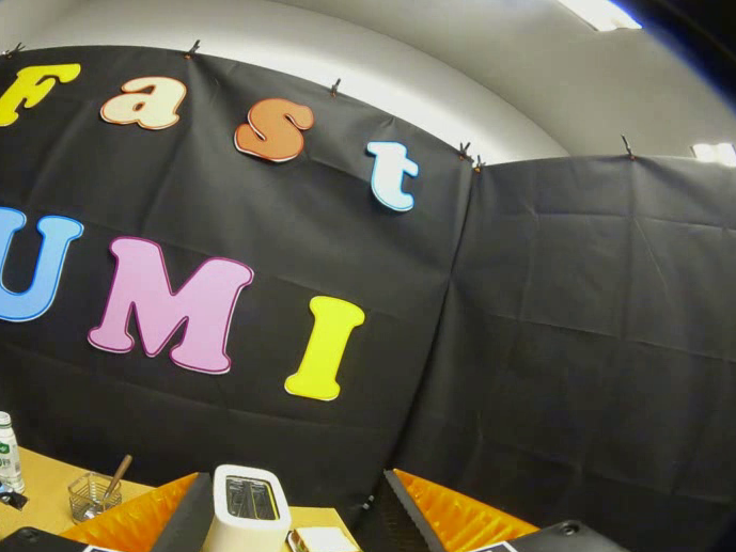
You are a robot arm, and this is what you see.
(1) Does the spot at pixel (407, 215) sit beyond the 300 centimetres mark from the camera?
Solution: Nope
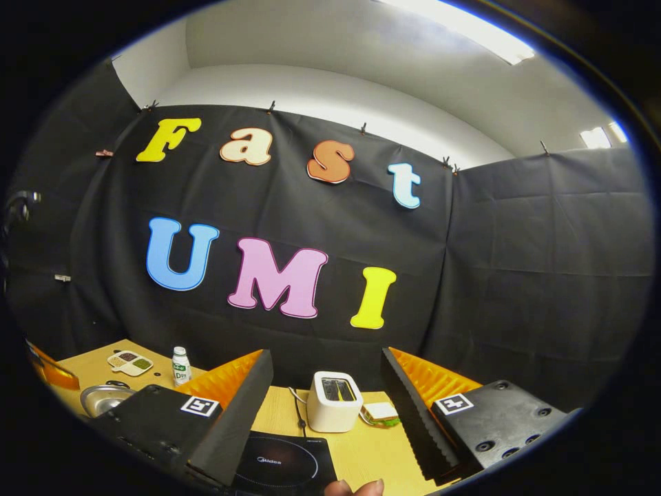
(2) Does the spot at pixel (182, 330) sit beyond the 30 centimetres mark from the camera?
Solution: Yep
